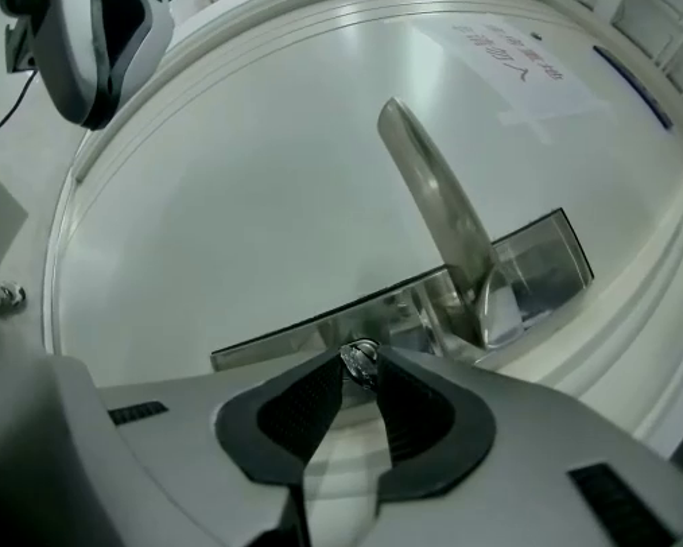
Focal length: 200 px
the door handle at x=438, y=202 depth estimate (m) ... 0.079
the point at x=272, y=165 camera range (m) ... 0.183
the point at x=348, y=175/the point at x=247, y=124 closer to camera ... point at x=348, y=175
estimated depth of the point at x=500, y=169 (m) ... 0.133
range to the point at x=367, y=154 (m) ... 0.161
distance from camera to the point at x=391, y=197 (m) ... 0.152
sensor-to-point at x=431, y=161 distance (m) ... 0.077
